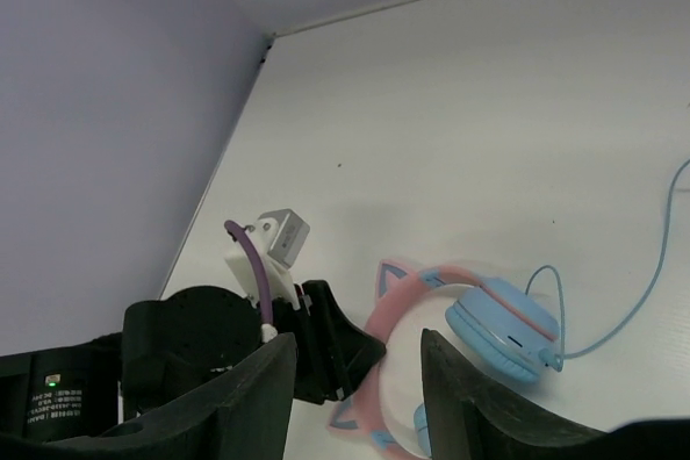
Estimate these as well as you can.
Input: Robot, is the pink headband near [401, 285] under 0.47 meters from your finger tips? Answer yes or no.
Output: yes
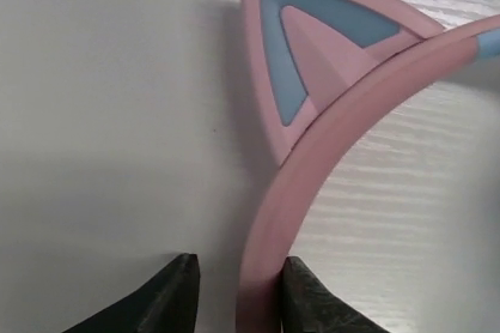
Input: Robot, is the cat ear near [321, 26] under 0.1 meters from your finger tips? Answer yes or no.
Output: yes
